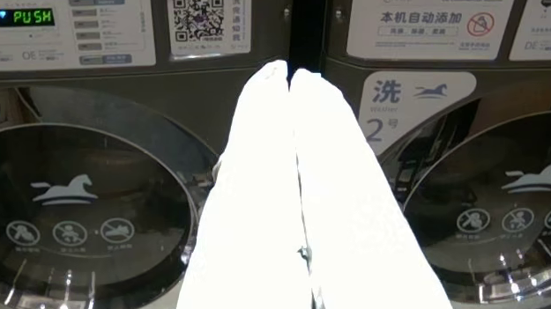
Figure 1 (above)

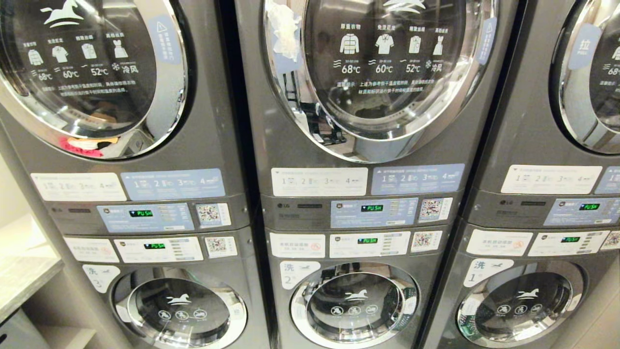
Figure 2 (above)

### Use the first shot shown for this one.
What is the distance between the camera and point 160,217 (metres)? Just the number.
0.925

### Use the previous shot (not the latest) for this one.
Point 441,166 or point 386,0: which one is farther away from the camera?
point 441,166

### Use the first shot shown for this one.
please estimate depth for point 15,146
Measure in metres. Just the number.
0.801

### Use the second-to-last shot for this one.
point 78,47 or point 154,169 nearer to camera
point 78,47

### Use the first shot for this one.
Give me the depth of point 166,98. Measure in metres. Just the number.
0.759

